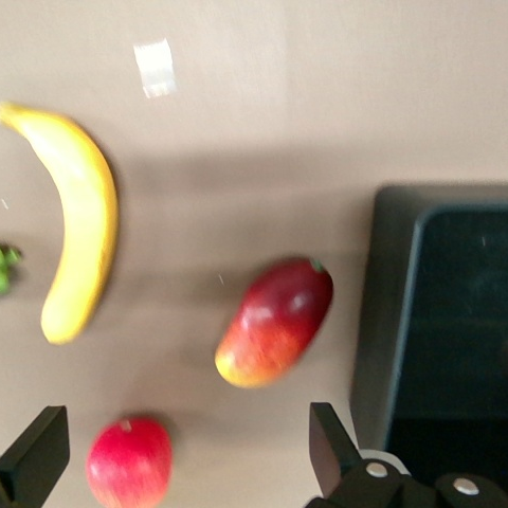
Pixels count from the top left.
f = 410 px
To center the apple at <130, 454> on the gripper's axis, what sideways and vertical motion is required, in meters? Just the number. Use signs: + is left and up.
[+0.064, -0.122]

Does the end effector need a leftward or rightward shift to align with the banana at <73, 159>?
left

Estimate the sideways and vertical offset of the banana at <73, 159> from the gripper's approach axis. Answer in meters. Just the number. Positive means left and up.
[+0.090, +0.120]

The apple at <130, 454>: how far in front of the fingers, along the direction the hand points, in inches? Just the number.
6.9

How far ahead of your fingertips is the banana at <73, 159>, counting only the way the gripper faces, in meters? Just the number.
0.132

